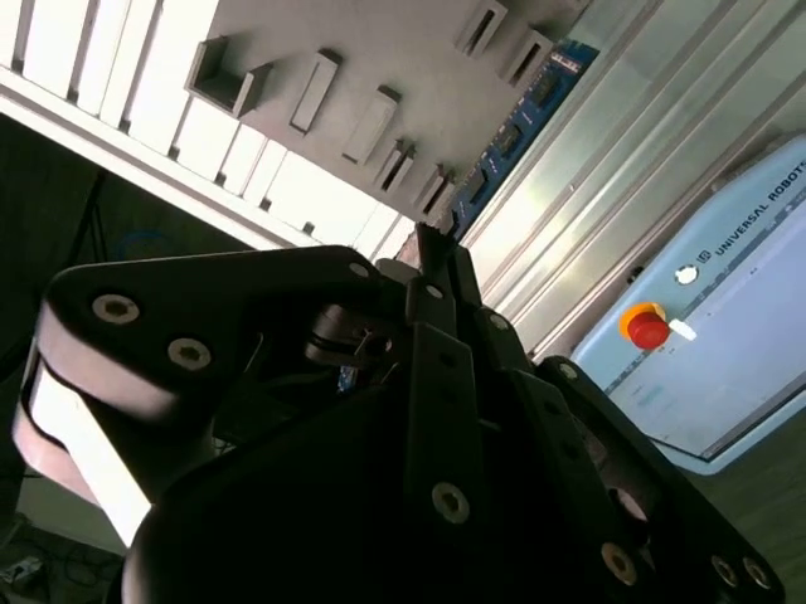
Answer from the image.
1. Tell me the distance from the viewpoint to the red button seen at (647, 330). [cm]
Roughly 38.0 cm.
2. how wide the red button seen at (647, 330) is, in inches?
1.2 in
